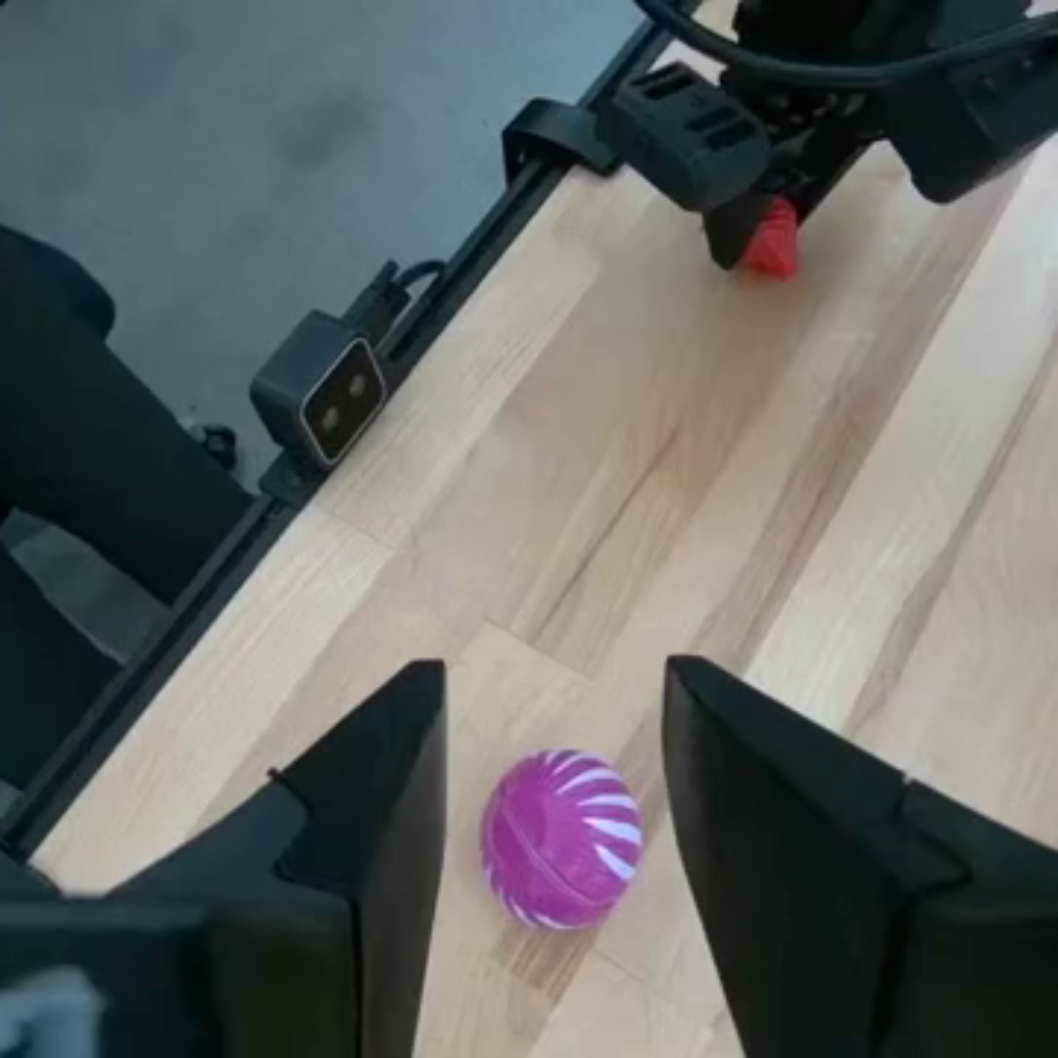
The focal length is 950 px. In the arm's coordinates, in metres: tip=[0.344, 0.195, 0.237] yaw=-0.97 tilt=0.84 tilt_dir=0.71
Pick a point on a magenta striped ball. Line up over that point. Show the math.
Magenta striped ball: pixel (562, 827)
Spot straight below the gripper: (568, 897)
Offset right in the image: about 0.000 m
Offset up in the image: about 0.019 m
Image right, in the arm's axes = (cos(yaw), sin(yaw)) = (cos(-0.97), sin(-0.97)) = (0.565, -0.825)
Image up, in the arm's axes = (-sin(yaw), cos(yaw)) = (0.825, 0.565)
Move = offset right * image right + offset up * image up = 0.000 * (0.565, -0.825) + 0.019 * (0.825, 0.565) = (0.016, 0.011) m
New position = tip + move = (0.344, 0.195) + (0.016, 0.011) = (0.360, 0.206) m
Length of the move = sqrt(0.016^2 + 0.011^2) = 0.019 m
Lined up before moving (within 0.02 m)? 0.019 < 0.02, so yes
